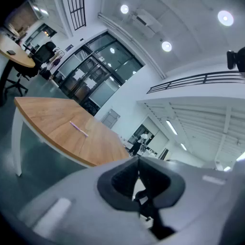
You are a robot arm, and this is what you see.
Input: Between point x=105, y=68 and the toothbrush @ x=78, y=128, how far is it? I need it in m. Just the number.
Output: 3.85
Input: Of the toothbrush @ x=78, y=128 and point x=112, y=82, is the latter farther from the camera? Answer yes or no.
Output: yes
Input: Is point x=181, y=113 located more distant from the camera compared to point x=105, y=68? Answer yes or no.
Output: no
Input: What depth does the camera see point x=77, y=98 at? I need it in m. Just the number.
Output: 3.22
